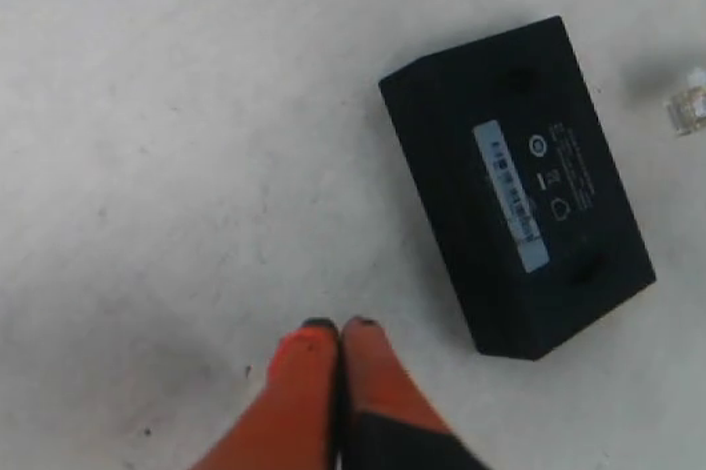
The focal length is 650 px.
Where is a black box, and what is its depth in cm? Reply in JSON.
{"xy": [502, 140], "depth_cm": 16.9}
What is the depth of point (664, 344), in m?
0.220
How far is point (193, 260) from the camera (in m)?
0.149
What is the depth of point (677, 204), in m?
0.234
